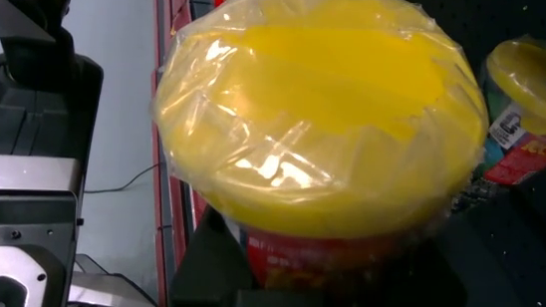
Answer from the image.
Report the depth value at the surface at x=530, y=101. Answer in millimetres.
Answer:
Somewhere near 169 millimetres.
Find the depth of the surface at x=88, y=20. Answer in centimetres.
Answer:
173.0 centimetres from the camera.
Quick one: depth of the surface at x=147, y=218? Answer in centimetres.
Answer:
Close to 119.5 centimetres.
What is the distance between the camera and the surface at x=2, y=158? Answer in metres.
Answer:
About 0.399 metres from the camera.
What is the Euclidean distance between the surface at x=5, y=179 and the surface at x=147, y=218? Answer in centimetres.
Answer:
That's roughly 84.4 centimetres.
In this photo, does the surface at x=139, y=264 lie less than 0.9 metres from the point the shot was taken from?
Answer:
No
